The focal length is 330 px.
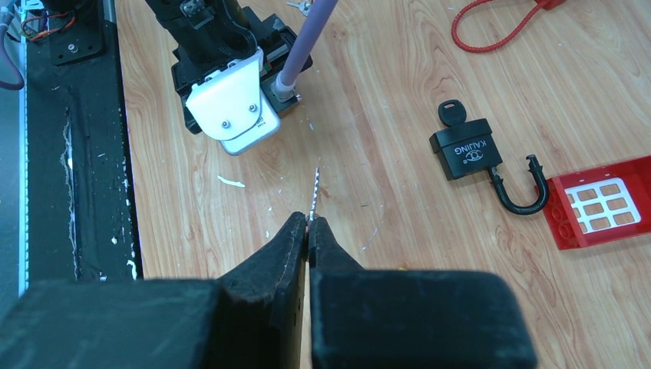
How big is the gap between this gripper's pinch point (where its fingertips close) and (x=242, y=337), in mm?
101

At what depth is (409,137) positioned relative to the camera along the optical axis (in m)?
0.35

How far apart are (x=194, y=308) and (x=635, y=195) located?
414 mm

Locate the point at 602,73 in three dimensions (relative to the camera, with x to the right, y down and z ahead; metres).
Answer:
(0.298, -0.116, 0.347)

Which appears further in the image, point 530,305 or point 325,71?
point 325,71

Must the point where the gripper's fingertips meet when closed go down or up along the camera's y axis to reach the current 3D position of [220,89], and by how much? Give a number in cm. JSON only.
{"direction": "up", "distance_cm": 7.6}

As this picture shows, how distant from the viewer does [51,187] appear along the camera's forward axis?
376mm

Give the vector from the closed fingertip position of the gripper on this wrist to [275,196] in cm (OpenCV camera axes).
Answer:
(-4.3, -0.4, 19.9)

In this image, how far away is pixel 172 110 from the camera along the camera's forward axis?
0.39 metres

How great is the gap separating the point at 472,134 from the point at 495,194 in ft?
0.21

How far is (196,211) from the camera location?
354 millimetres

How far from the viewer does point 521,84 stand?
1.158 feet

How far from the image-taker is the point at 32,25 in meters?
0.45

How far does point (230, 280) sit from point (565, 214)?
31.3 centimetres

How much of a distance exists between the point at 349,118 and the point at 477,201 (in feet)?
0.52

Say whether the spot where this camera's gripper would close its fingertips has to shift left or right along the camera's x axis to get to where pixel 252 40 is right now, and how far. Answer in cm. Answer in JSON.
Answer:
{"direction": "left", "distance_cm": 4.6}

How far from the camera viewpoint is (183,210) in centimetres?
35.5

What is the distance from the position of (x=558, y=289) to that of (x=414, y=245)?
0.13 metres

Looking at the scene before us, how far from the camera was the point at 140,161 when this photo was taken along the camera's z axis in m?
0.38

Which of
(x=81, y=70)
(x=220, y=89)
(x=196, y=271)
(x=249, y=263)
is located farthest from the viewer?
(x=81, y=70)

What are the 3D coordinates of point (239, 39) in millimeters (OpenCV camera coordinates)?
(-62, -107, 247)

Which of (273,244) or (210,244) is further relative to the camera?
(210,244)

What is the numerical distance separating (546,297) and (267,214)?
0.28 metres

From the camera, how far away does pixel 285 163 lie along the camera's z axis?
0.36 metres

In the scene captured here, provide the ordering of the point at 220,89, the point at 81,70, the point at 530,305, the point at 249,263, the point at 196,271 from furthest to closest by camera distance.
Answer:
1. the point at 81,70
2. the point at 196,271
3. the point at 530,305
4. the point at 220,89
5. the point at 249,263

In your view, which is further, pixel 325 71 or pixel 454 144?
pixel 325 71

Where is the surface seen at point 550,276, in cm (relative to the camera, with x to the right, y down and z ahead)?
(21.1, 8.6, 30.1)
